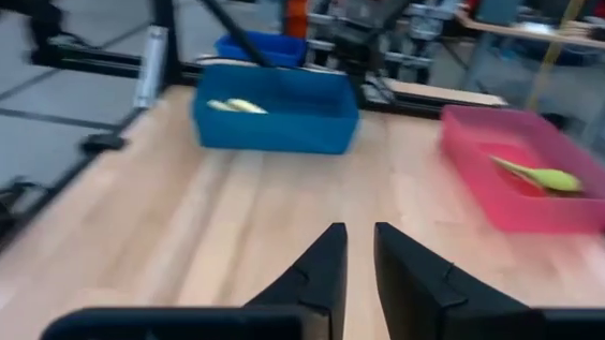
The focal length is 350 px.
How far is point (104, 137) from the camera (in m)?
0.51
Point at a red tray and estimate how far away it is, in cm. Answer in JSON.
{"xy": [507, 133], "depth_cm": 65.5}
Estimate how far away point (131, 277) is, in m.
0.35
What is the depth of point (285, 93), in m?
0.67
